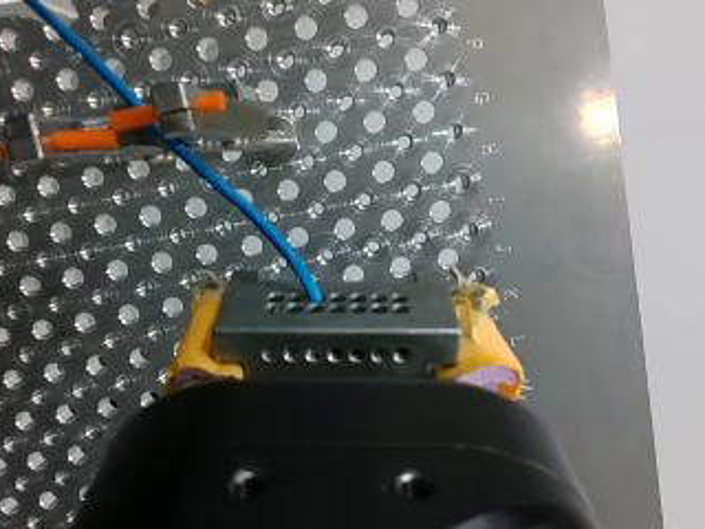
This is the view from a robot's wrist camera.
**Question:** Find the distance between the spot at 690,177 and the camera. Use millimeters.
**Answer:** 307 millimeters

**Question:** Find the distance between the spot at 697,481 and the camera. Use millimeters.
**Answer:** 330 millimeters

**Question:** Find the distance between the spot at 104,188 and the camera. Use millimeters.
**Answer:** 290 millimeters

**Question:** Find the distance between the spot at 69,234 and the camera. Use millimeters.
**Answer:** 293 millimeters

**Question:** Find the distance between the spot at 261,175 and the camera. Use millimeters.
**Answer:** 302 millimeters

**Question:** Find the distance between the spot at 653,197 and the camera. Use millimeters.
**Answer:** 308 millimeters

